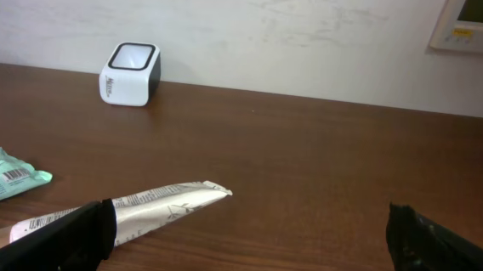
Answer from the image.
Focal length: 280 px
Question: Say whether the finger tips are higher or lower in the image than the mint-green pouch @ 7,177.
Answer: In the image, the finger tips appear lower than the mint-green pouch @ 7,177.

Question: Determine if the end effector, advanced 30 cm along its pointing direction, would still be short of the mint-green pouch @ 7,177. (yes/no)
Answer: no

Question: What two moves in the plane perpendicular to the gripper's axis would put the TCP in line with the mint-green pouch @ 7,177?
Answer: Move the gripper 0.262 m left and 0.113 m down.

